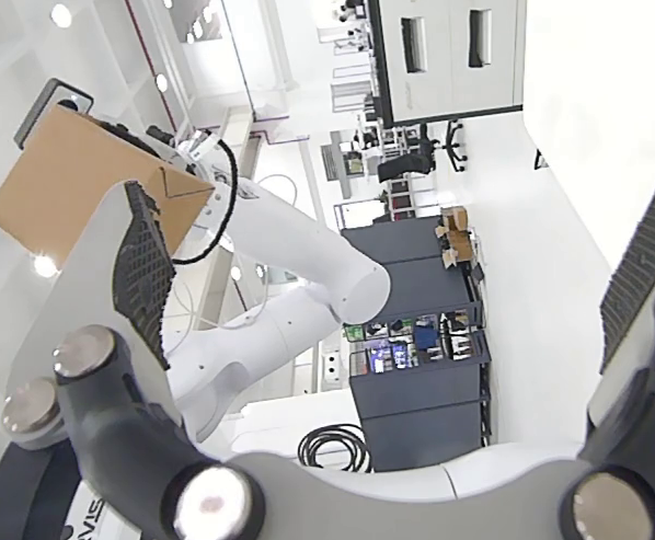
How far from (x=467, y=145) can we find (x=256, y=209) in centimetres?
368.6

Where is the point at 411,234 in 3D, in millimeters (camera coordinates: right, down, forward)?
(638, -267, 4254)

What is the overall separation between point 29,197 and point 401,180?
14.581 ft

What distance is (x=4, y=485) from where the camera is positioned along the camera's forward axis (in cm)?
8.7

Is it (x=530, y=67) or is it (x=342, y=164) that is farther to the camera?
(x=342, y=164)

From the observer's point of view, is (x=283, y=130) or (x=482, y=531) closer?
(x=482, y=531)

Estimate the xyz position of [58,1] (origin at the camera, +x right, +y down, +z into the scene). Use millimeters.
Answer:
(-2461, -2393, 4788)

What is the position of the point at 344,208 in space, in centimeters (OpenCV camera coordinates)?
(13.9, -62.5, 556.0)

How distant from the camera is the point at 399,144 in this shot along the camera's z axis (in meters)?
4.418

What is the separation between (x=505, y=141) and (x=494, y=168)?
1.266 ft

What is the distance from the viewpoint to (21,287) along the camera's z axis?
4735mm

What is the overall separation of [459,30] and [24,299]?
474.1 cm

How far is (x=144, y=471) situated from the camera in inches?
2.84

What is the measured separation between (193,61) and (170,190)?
6374 millimetres

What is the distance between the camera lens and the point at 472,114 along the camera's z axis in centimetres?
103.0

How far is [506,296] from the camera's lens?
11.729ft

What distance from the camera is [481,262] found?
13.843ft

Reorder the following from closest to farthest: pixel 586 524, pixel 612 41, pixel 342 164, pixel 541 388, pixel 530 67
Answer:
pixel 586 524 < pixel 612 41 < pixel 530 67 < pixel 541 388 < pixel 342 164

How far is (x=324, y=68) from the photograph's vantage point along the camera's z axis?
571.6cm

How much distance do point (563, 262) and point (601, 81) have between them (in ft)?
6.840

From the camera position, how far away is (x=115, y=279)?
0.330 feet

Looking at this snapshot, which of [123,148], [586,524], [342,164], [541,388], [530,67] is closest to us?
[586,524]
